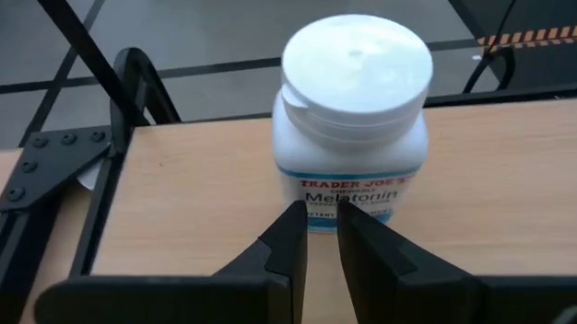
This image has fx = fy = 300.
Question: closer to camera: the white medicine bottle near column 351, row 116 or the spot at pixel column 27, row 12?
Answer: The white medicine bottle near column 351, row 116

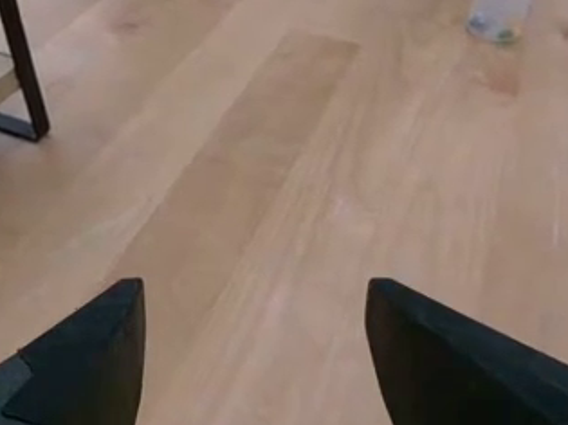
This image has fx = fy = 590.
Question: closer to camera: the spot at pixel column 170, row 148 or the spot at pixel column 505, row 371?
Answer: The spot at pixel column 505, row 371

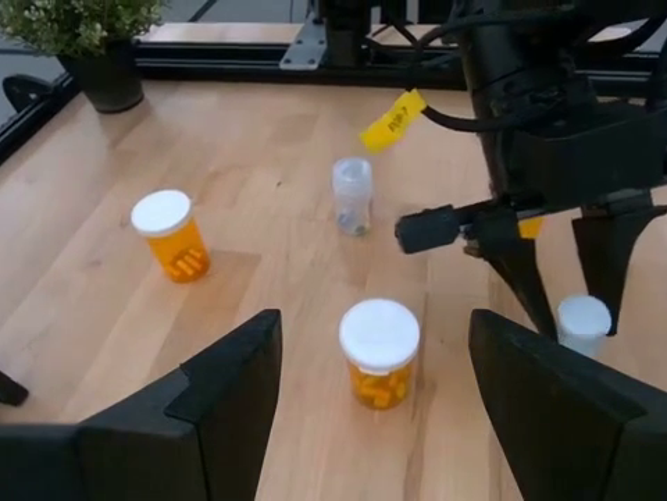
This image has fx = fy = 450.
Question: closer to camera: the orange bottle near column 380, row 354 or the spot at pixel column 182, row 52?
Answer: The orange bottle near column 380, row 354

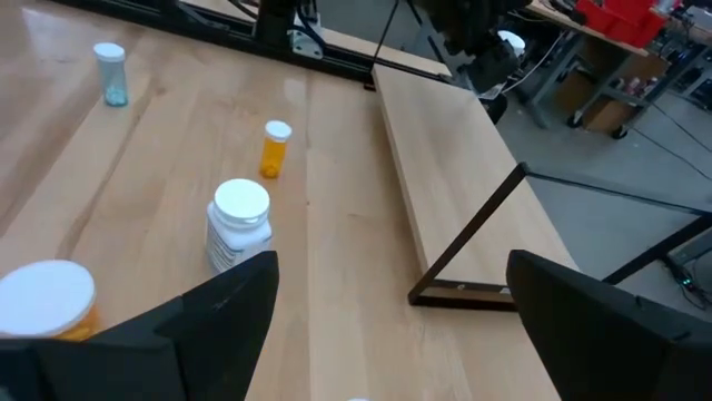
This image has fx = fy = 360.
Question: closer to camera: the spot at pixel column 646, row 55 or the shelf near column 467, row 183?
Answer: The shelf near column 467, row 183

